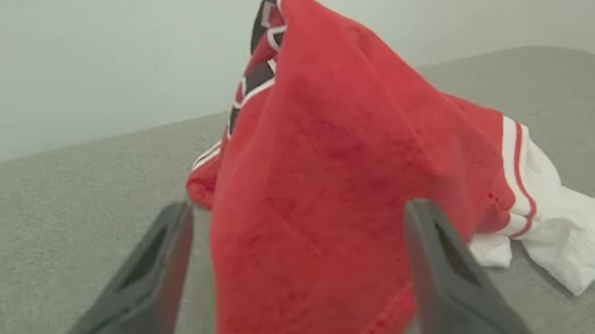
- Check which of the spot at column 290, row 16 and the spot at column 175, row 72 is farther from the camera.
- The spot at column 175, row 72.
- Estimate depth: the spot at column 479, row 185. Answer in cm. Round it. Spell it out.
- Twenty-four centimetres.
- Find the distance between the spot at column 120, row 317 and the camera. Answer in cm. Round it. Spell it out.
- Eight centimetres.
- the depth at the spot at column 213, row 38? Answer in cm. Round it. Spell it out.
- Sixty centimetres.
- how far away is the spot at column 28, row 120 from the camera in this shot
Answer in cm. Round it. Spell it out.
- Fifty-four centimetres.
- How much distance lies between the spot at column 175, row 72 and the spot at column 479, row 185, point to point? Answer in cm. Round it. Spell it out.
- Forty-three centimetres.
